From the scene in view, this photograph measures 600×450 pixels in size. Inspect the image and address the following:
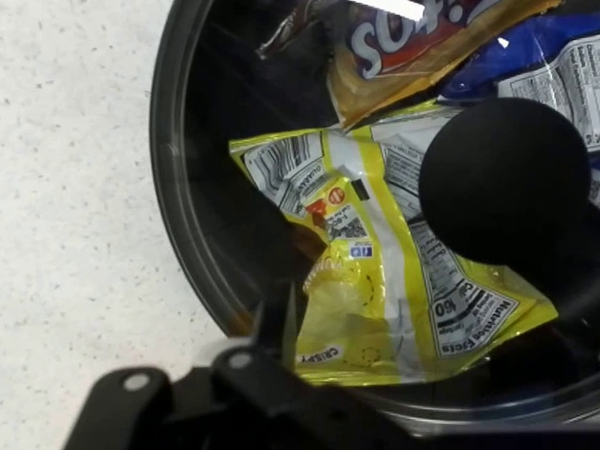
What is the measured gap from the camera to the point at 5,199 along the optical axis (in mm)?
341

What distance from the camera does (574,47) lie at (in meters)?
0.243

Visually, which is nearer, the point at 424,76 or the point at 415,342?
the point at 415,342

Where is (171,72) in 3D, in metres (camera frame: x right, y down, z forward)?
(-0.053, -0.063, 0.249)

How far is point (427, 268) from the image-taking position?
24.2 cm

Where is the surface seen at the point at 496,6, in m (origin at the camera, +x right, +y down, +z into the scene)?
(0.089, -0.098, 0.259)

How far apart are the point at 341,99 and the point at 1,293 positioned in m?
0.233

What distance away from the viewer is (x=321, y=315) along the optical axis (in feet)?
0.834

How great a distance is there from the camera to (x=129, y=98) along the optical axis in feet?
1.045

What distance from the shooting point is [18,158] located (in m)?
0.333

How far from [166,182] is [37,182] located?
11.2cm

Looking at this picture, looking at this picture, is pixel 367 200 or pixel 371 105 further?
pixel 371 105

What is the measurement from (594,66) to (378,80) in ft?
0.306

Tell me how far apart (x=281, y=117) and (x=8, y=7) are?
152 mm

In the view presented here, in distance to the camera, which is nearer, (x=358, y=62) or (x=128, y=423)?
(x=128, y=423)

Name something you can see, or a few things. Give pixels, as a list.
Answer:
- glass lid (225, 191)

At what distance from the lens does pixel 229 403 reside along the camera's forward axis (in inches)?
4.24

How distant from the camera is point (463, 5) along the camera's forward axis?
0.258 meters
